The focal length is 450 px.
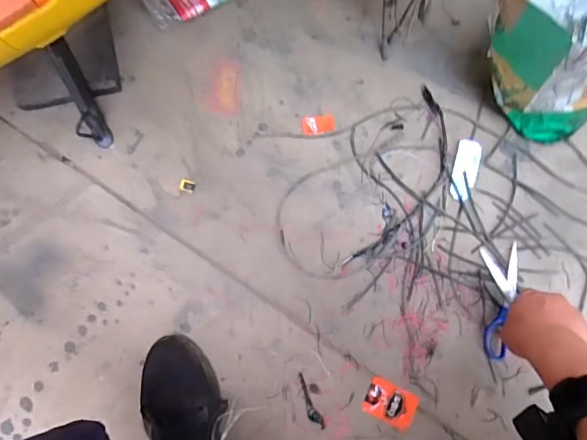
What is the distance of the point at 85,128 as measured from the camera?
2.259 feet

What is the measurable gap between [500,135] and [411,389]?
15.78 inches

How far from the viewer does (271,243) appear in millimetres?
673

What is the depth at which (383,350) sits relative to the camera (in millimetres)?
652

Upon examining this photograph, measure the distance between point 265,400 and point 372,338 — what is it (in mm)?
176

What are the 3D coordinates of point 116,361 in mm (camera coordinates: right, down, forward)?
(-252, 202, 645)

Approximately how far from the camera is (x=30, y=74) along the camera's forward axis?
27.10 inches

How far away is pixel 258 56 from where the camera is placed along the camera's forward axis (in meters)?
0.722

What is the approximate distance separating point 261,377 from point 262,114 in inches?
15.54

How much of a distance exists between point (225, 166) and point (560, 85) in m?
0.459

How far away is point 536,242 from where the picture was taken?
67.3 cm

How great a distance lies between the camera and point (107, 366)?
0.644m

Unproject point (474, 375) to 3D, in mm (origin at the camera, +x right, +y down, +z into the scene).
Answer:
(255, 220, 641)

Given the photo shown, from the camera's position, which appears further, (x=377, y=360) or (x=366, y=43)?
(x=366, y=43)

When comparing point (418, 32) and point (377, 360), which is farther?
point (418, 32)

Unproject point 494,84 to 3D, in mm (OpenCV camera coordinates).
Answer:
(279, -188, 628)

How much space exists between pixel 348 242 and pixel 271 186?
14.3 cm

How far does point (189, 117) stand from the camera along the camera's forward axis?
2.321 feet

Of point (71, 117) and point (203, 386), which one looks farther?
point (71, 117)

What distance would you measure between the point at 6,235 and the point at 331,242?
1.603 ft

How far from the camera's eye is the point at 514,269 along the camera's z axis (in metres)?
0.655
